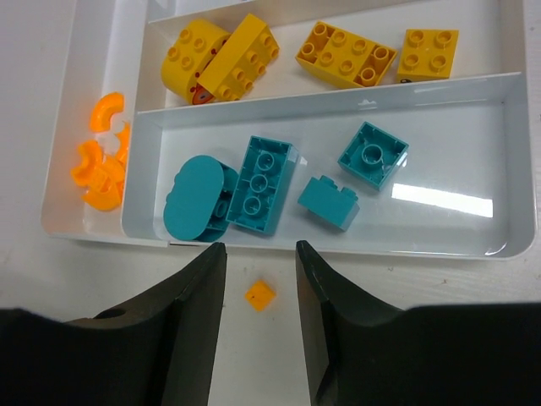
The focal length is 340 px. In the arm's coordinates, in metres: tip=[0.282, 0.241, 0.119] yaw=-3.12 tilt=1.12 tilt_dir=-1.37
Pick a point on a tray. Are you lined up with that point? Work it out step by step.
Tray: at (330, 100)
Going straight down, the gripper lands at: (312, 259)
Gap right in the image ≈ 0.023 m
Gap up in the image ≈ 0.104 m
Image right, in the arm's axes = (cos(yaw), sin(yaw)) = (cos(-3.12), sin(-3.12)) = (-1.000, -0.022)
Image up, in the arm's axes = (-sin(yaw), cos(yaw)) = (0.022, -1.000)
Move = gap right * image right + gap up * image up = 0.023 * (-1.000, -0.022) + 0.104 * (0.022, -1.000) = (-0.021, -0.105) m
New position = tip + move = (0.282, 0.241) + (-0.021, -0.105) = (0.261, 0.136) m
Distance to move = sqrt((-0.021)^2 + (-0.105)^2) = 0.107 m
Lined up (within 0.02 m)? 0.107 >= 0.02, so no
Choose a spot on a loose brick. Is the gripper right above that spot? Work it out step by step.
Loose brick: at (259, 295)
Going straight down, the gripper lands at: (312, 259)
Gap right in the image ≈ -0.038 m
Gap up in the image ≈ -0.025 m
Image right, in the arm's axes = (cos(yaw), sin(yaw)) = (cos(-3.12), sin(-3.12)) = (-1.000, -0.022)
Image up, in the arm's axes = (-sin(yaw), cos(yaw)) = (0.022, -1.000)
Move = gap right * image right + gap up * image up = -0.038 * (-1.000, -0.022) + (-0.025) * (0.022, -1.000) = (0.037, 0.026) m
New position = tip + move = (0.282, 0.241) + (0.037, 0.026) = (0.319, 0.267) m
Distance to move = sqrt(0.037^2 + 0.026^2) = 0.045 m
Lined up (within 0.02 m)? 0.045 >= 0.02, so no
